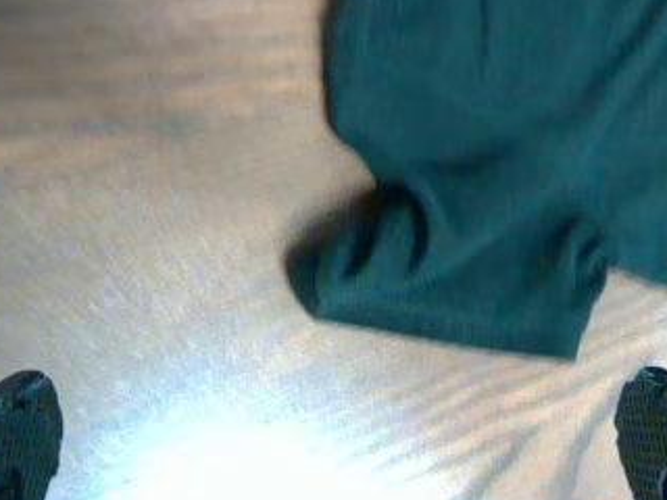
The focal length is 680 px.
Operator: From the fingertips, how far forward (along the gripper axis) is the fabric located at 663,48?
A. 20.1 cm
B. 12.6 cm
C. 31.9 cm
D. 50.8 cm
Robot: C
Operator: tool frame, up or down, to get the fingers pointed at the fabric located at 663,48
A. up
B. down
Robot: B
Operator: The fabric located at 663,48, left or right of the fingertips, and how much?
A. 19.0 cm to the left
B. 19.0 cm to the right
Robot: B
